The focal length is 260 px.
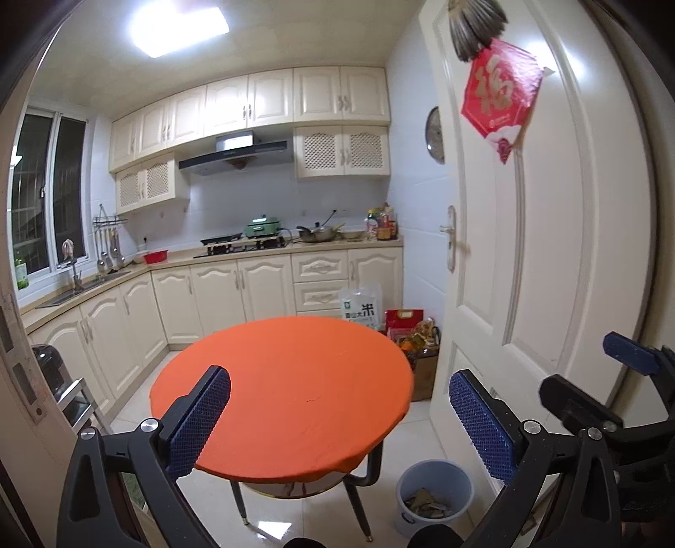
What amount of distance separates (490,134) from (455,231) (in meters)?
0.389

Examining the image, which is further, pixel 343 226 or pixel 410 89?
pixel 343 226

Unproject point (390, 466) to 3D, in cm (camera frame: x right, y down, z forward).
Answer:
(23.1, 74.2, 98.1)

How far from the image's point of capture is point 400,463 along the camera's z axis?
3.253 ft

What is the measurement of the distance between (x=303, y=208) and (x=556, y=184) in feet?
7.691

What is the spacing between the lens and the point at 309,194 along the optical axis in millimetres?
2469

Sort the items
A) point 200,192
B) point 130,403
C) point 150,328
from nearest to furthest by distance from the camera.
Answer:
point 130,403, point 150,328, point 200,192

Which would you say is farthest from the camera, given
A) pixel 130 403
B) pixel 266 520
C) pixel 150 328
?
pixel 150 328

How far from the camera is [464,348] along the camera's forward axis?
2.792 ft

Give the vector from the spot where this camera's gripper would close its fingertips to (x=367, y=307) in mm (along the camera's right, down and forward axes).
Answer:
(233, 64, 1961)

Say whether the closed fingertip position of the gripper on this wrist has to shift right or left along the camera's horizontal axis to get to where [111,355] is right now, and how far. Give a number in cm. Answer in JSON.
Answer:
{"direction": "left", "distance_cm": 147.5}

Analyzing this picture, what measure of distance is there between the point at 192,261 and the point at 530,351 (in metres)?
2.275

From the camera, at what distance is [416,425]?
47.79 inches

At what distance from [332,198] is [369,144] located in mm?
654

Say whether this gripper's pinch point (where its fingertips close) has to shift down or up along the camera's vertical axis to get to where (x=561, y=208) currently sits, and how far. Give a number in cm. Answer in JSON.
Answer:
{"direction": "up", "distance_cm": 19.8}

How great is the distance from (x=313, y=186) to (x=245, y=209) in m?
0.700

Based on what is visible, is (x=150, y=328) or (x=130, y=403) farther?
(x=150, y=328)

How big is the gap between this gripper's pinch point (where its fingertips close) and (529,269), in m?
0.584

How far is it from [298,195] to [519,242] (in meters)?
2.254

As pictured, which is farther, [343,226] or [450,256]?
[343,226]

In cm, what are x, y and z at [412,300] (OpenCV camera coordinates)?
(56.0, 4.5, 196.0)

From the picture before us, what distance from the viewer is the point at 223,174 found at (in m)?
2.360

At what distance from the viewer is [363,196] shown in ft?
8.183

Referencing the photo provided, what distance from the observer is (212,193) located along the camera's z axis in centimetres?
239.9

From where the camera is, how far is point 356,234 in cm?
226.8

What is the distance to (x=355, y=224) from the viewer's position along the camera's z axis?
2.547 m

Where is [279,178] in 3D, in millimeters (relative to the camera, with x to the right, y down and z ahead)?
(-555, -1121, 2411)
